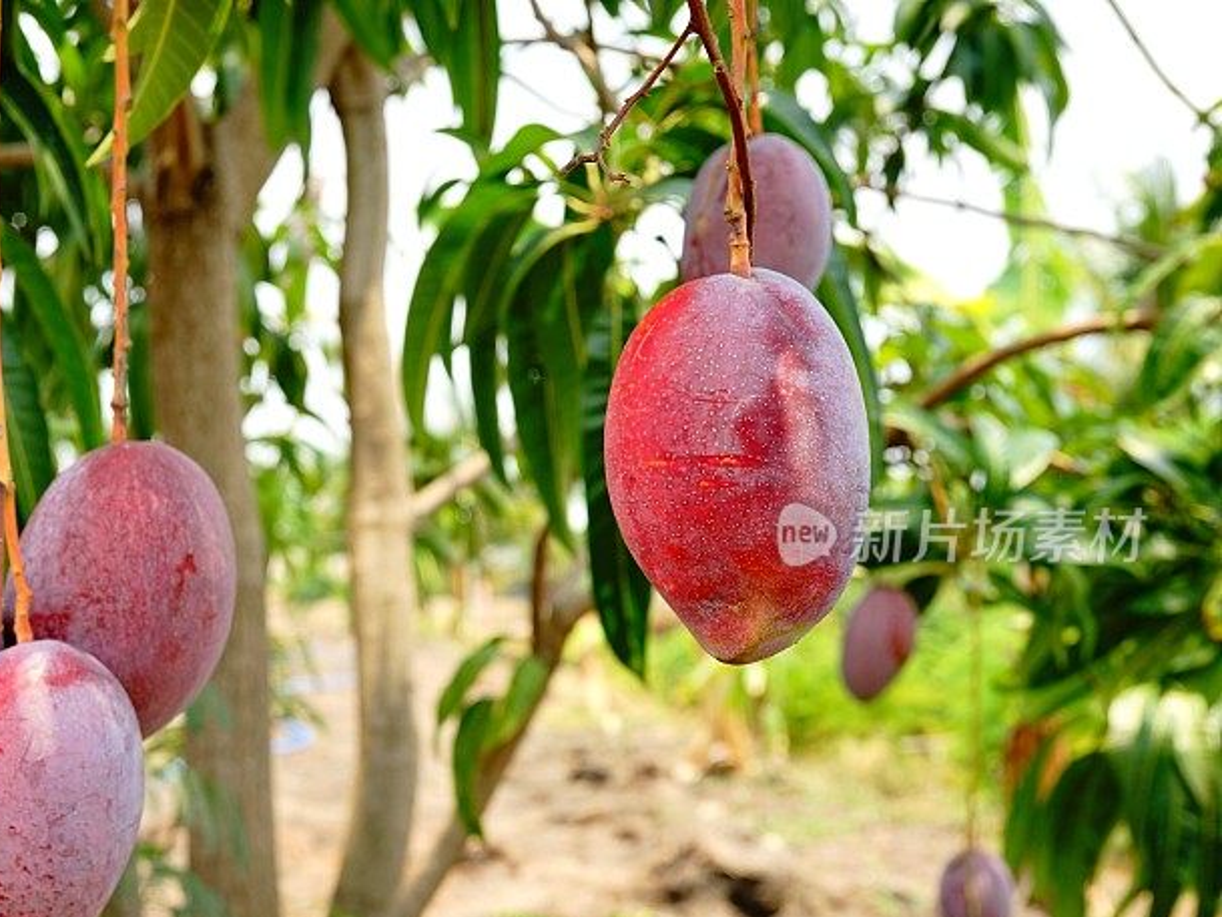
The distance from the camera to the green mango leaf at <552, 358> is 4.0 ft.
The z-distance from the camera to the spot at pixel <627, 627> is 3.8 ft.
The straight-line distance between the green mango leaf at <552, 358> and the tree branch at <1028, 348> is 2.1 ft.
The large red mango at <741, 458> and the spot at pixel <1198, 817> are 4.4 ft apart.
Going straight from the spot at pixel <1216, 793> to the spot at pixel <627, 627> covers 3.2 ft.
